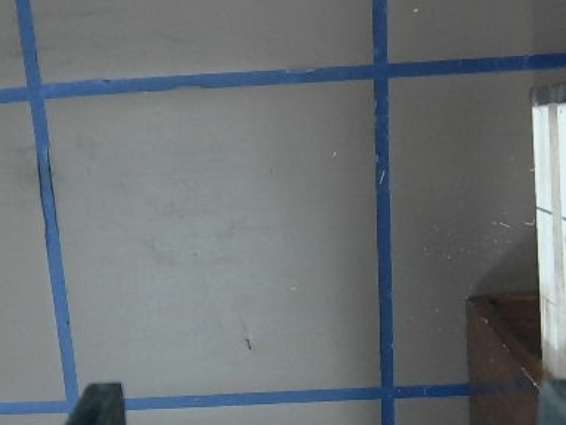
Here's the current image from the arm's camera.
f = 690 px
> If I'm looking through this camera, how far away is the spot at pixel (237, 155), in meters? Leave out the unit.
0.484
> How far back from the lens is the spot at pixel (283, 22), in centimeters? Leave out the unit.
46.6
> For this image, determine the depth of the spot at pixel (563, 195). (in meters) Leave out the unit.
0.334
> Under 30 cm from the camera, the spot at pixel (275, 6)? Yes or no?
No
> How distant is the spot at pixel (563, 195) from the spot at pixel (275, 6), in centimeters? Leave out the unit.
23.1
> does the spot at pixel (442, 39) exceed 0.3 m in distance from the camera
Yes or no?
Yes
